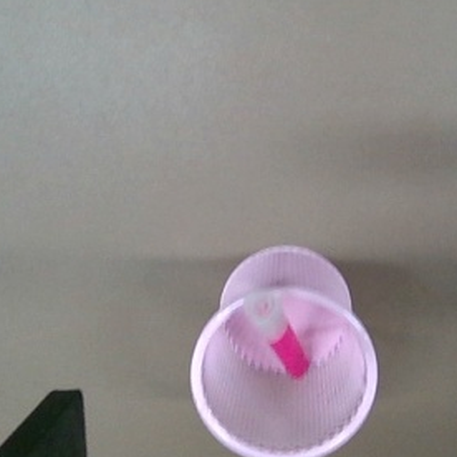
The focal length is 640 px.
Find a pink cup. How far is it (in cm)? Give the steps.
Position in the image: (270, 416)
Opposite edges: (245, 455), (335, 269)
Apparent span = √((335 - 245)² + (455 - 269)²) = 207 px
True span ≈ 12.0 cm
Depth = focal length · true span / apparent span = 640 · 12.0 / 207 = 37.1 cm
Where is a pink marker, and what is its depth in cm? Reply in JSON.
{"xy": [264, 305], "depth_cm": 29.4}
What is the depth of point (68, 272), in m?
0.398
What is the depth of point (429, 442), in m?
0.424
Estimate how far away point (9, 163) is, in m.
0.387
